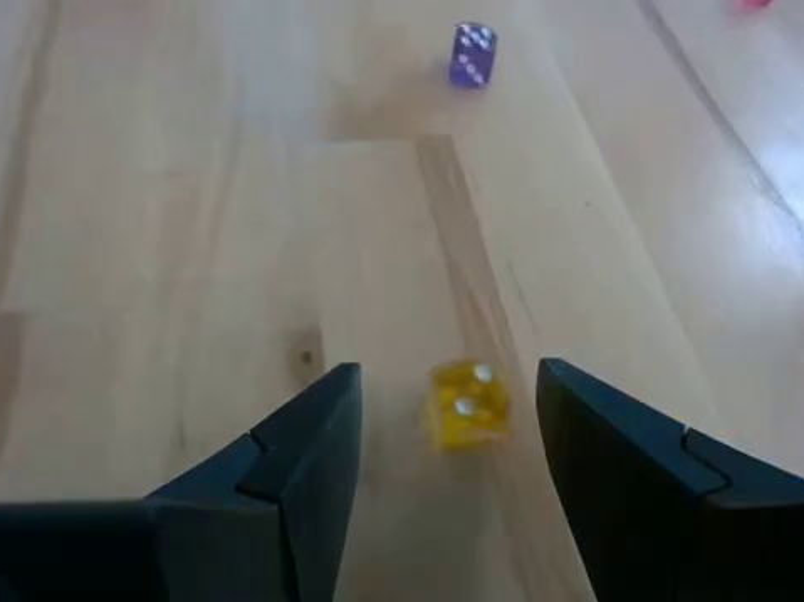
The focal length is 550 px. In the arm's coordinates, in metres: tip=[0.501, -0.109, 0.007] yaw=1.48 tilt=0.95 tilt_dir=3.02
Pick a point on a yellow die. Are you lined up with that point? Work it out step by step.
Yellow die: pixel (465, 408)
Where the gripper would land if lowered straight down: (457, 402)
Gap right in the picture ~ 0.002 m
Gap up in the picture ~ -0.002 m
Picture right, in the arm's axes = (cos(yaw), sin(yaw)) = (cos(1.48), sin(1.48)) = (0.091, 0.996)
Picture up, in the arm's axes = (-sin(yaw), cos(yaw)) = (-0.996, 0.091)
Move = gap right * picture right + gap up * picture up = 0.002 * (0.091, 0.996) + (-0.002) * (-0.996, 0.091) = (0.002, 0.002) m
New position = tip + move = (0.501, -0.109) + (0.002, 0.002) = (0.503, -0.107) m
Distance to move = sqrt(0.002**2 + 0.002**2) = 0.003 m
Lined up (within 0.02 m)? 0.003 < 0.02, so yes
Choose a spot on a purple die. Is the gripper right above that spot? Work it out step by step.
Purple die: pixel (474, 52)
Where the gripper would land if lowered straight down: (457, 402)
Gap right in the picture ~ 0.010 m
Gap up in the picture ~ 0.113 m
Picture right, in the arm's axes = (cos(yaw), sin(yaw)) = (cos(1.48), sin(1.48)) = (0.091, 0.996)
Picture up, in the arm's axes = (-sin(yaw), cos(yaw)) = (-0.996, 0.091)
Move = gap right * picture right + gap up * picture up = 0.010 * (0.091, 0.996) + 0.113 * (-0.996, 0.091) = (-0.112, 0.020) m
New position = tip + move = (0.501, -0.109) + (-0.112, 0.020) = (0.389, -0.089) m
Distance to move = sqrt((-0.112)**2 + 0.020**2) = 0.114 m
Lined up (within 0.02 m)? 0.114 >= 0.02, so no
